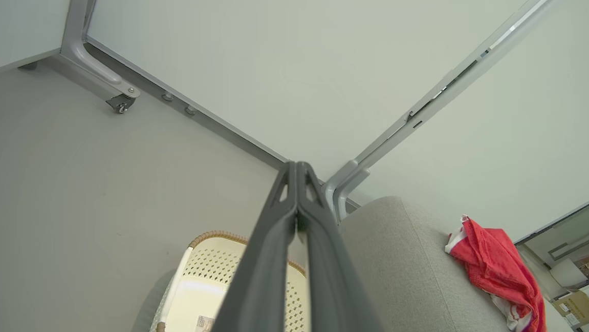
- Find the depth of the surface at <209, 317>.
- 50.6 cm
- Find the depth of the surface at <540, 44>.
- 70.5 cm
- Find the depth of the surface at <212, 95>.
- 81.0 cm
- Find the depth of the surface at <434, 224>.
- 68.2 cm
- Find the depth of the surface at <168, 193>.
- 64.0 cm
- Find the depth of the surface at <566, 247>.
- 364.4 cm
